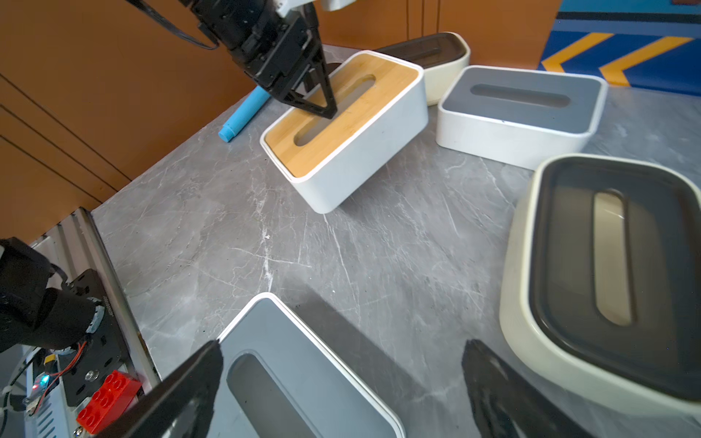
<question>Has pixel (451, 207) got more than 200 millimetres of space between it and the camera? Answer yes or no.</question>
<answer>Yes.</answer>
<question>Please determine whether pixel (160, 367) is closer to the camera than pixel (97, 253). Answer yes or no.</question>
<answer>Yes.</answer>
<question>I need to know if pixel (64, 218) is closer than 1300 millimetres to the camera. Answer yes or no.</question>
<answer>Yes.</answer>
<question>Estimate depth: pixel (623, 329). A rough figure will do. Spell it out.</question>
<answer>One hundred seventy-three millimetres.</answer>
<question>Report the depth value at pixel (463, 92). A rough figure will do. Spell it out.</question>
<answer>Three hundred seventy-six millimetres.</answer>
